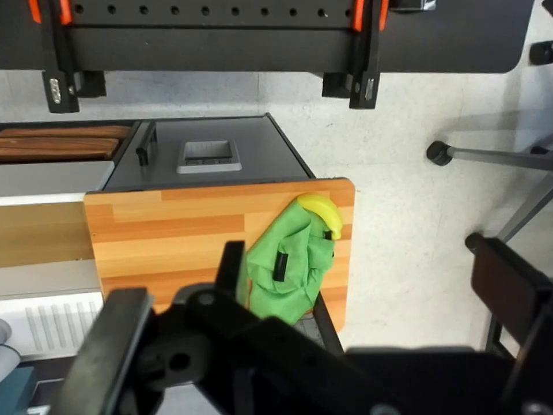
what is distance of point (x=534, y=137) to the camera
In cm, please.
Around 130.6 centimeters
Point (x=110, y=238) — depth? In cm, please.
Around 63.7 centimeters
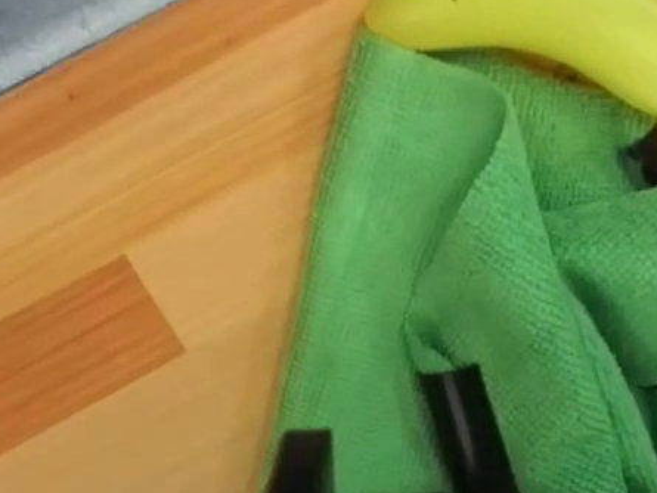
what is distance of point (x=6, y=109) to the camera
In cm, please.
Around 27.9 centimeters
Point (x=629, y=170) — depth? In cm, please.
Around 28.1 centimeters
